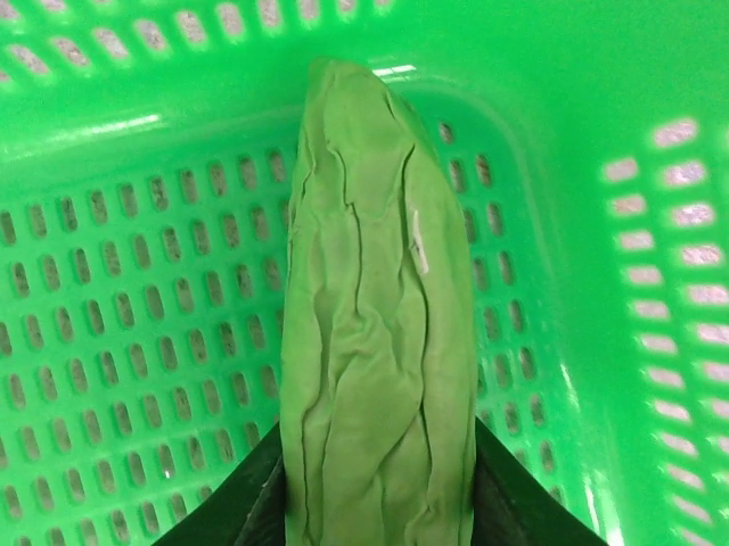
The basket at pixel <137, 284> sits 136 mm from the camera.
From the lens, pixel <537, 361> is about 148 mm away.
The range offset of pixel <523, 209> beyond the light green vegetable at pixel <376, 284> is 69 mm.
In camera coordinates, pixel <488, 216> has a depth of 145 mm.
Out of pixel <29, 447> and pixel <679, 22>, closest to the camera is pixel <679, 22>.
